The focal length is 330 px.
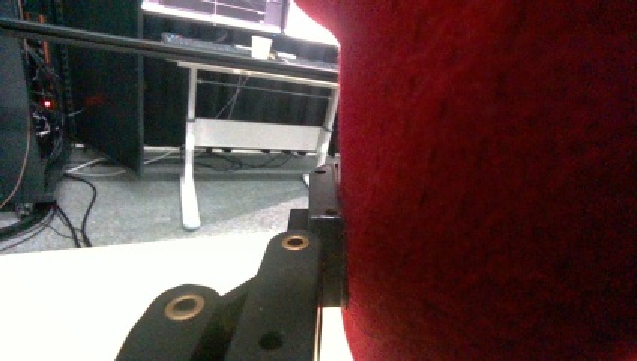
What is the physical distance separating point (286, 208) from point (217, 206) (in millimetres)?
333

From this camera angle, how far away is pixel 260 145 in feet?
5.493

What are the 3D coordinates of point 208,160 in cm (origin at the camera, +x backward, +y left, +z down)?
(-190.9, 63.9, -11.6)

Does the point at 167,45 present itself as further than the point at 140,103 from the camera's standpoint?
No

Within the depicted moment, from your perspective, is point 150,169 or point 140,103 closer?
point 140,103

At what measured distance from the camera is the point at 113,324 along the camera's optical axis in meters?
0.341

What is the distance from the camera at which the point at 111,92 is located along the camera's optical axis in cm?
137.2

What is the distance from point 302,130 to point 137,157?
79.1cm

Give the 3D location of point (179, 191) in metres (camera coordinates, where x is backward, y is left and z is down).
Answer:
(-1.572, 0.666, 0.057)

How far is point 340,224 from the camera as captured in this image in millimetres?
83

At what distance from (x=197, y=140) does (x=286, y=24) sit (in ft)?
2.198

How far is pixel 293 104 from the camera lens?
5.960ft

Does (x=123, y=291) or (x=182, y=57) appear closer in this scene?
(x=123, y=291)

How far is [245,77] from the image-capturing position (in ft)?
5.386

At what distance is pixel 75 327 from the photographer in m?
0.329

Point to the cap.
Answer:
(487, 187)

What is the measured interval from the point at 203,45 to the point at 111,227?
78.7 cm

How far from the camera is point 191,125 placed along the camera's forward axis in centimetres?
143.7
